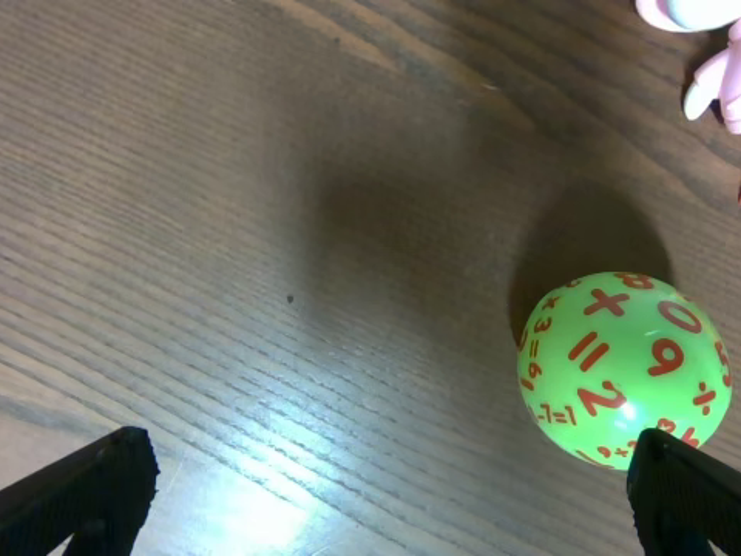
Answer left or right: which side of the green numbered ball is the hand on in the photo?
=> Left
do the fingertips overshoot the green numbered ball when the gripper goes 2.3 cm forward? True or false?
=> False
